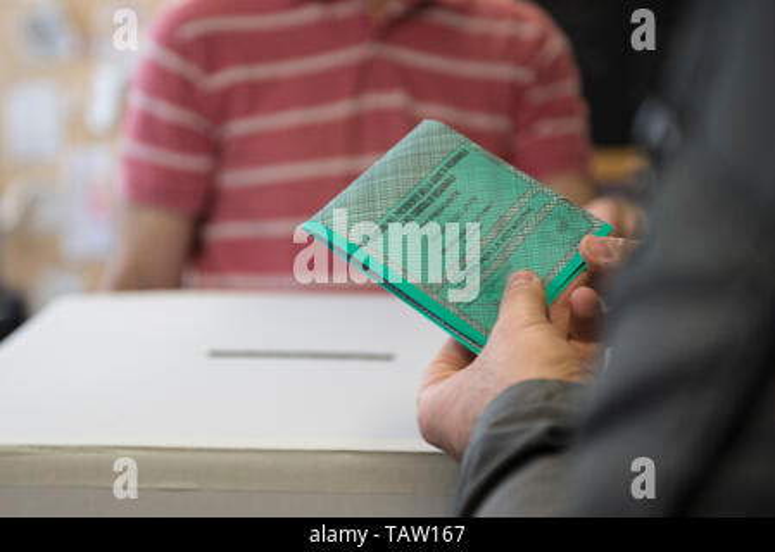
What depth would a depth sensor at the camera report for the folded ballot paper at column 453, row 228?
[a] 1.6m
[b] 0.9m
[b] 0.9m
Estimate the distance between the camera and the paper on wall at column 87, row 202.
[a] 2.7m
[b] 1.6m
[a] 2.7m
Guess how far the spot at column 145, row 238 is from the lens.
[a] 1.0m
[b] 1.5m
[b] 1.5m
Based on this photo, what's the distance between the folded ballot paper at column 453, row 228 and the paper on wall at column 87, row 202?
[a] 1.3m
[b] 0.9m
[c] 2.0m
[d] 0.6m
[c] 2.0m
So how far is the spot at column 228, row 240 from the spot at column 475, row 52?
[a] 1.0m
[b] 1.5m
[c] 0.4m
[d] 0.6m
[c] 0.4m
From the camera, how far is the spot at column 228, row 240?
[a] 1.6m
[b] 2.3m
[a] 1.6m
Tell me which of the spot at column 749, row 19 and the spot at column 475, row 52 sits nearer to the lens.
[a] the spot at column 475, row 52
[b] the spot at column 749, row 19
[b] the spot at column 749, row 19
